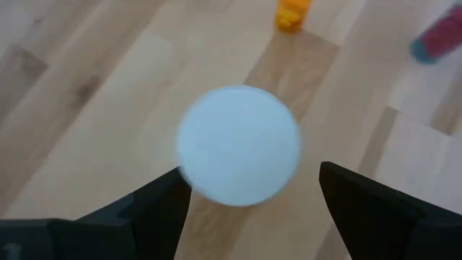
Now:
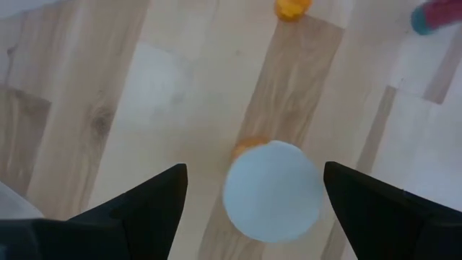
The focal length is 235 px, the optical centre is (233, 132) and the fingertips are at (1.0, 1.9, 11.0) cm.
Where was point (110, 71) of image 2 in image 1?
[112, 48]
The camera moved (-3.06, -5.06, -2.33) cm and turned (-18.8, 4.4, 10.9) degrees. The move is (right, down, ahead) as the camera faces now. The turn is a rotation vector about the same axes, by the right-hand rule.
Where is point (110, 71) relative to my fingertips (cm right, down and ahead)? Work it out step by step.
Same point in image 1: (112, 48)
Lens distortion: small
Without the rotation = (112, 48) rotated by (18.8, -4.4, -10.9) degrees = (37, -27)
Shift in y = -27 - 71 = -98 px
Pixels from centre = -27 - 132 = -159 px
Depth = (focal length · move down - pixels from centre · move ahead) / shift = (235 · (-5.06) - (-159) · (-2.33)) / (-98) = (-1189.1 - 370.47) / (-98) = -1559.57 / (-98) = 15.9 cm
Right of the camera = (x - centre x) · depth / focal length = (110 - 233) · 15.9 / 235 = -8.3 cm
Down from the camera = (y - centre y) · depth / focal length = (71 - 132) · 15.9 / 235 = -4.1 cm
From the fingertips = (right, down, depth) - fingertips = (-8.3, -4.1, 15.9) - (1.0, 1.9, 11.0) = (-9.3, -6.0, 4.9) cm
Is that point where the fingertips would close? no
